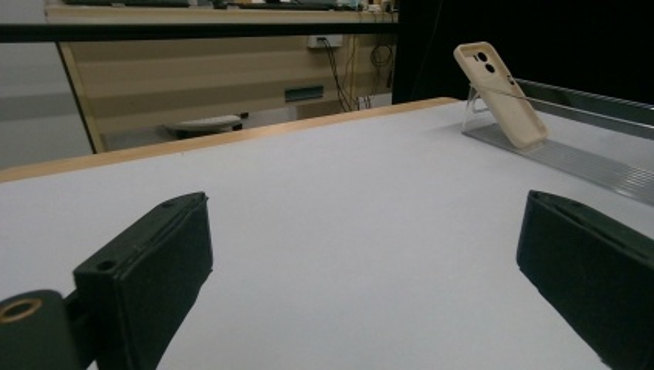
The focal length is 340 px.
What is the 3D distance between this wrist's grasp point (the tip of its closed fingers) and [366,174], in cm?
25.8

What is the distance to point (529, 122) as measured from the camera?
46.2 cm

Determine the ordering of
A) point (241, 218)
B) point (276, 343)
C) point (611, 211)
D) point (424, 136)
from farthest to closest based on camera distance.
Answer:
1. point (424, 136)
2. point (611, 211)
3. point (241, 218)
4. point (276, 343)

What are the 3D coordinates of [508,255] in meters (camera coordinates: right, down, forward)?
(0.138, 0.054, 0.255)

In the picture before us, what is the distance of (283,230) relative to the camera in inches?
10.88

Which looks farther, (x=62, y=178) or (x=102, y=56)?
(x=102, y=56)

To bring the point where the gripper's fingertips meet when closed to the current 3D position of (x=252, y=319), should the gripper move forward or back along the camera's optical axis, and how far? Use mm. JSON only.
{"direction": "forward", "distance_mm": 84}

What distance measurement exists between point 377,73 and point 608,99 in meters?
1.457

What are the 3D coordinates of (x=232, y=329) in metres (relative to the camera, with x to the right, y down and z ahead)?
(-0.055, 0.083, 0.191)

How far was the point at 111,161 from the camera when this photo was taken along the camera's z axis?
427mm

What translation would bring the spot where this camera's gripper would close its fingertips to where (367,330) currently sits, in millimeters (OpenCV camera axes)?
(14, 77, 80)

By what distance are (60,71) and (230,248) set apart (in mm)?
1226

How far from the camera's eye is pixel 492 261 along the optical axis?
249mm

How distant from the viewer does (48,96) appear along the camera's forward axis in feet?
3.591

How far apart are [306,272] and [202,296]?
69mm

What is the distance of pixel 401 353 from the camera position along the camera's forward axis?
18.1 cm

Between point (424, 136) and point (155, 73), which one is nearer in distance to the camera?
point (424, 136)

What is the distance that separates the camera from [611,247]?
6.8 centimetres

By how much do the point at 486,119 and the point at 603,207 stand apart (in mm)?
201

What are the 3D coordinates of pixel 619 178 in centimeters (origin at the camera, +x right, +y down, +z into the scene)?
(32.8, -0.8, 37.4)

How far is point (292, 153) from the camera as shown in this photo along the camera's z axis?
41.3 centimetres

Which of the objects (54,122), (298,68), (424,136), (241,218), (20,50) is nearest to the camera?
(241,218)

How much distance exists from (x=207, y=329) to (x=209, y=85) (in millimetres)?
1352

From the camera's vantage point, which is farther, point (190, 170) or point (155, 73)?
point (155, 73)

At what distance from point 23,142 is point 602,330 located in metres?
1.508

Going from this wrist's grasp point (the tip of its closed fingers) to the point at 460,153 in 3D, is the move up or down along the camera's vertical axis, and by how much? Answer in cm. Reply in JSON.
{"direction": "up", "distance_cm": 4.8}

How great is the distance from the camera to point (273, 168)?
1.230 ft
